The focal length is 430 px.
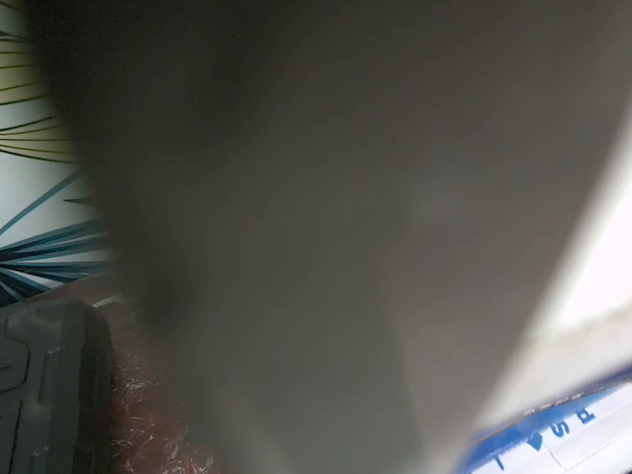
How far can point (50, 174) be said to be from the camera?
40.5 cm

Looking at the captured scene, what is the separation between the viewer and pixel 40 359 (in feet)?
1.082

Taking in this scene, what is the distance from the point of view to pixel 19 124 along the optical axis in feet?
1.206

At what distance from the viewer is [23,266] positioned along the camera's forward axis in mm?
454

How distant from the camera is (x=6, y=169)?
1.269 ft

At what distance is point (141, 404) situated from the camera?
387 millimetres

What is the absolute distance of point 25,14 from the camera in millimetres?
319

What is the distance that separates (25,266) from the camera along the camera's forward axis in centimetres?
45.6

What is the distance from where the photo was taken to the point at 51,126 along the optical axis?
0.379 metres

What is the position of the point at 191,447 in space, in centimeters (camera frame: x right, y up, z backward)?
(-9.6, -15.5, -36.3)

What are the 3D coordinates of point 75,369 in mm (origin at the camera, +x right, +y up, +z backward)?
(-171, -88, -331)
